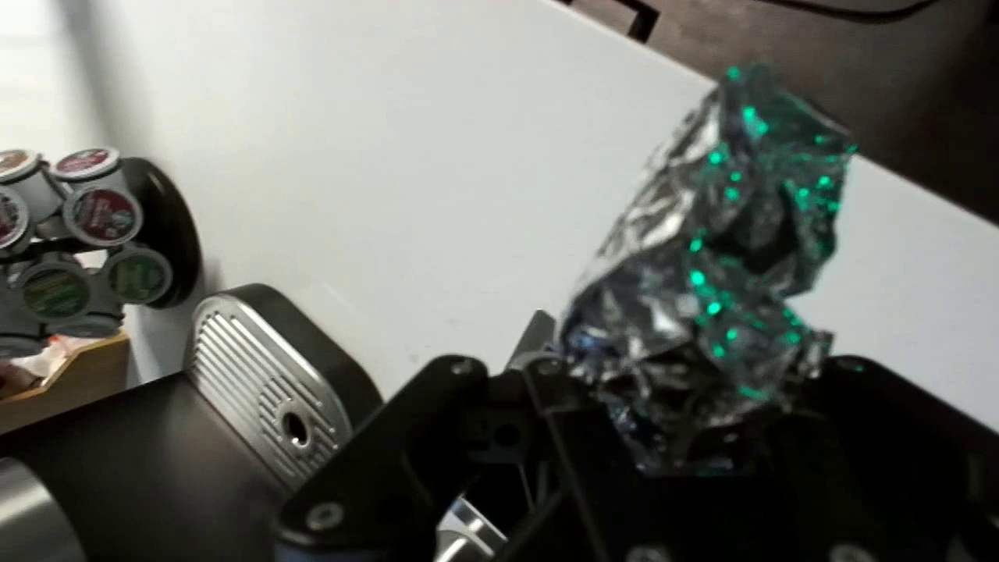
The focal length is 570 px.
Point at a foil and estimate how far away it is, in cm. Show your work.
Location: (691, 350)
Endpoints: (629, 446), (822, 113)
Size in the image = √((822 - 629)² + (446 - 113)²) = 385 px
Real size ≈ 6.6 cm
Depth = focal length · real size / size in the image = 570 · 6.6 / 385 = 9.8 cm
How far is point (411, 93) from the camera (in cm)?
35.9
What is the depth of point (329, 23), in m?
0.382
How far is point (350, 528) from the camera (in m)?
0.082
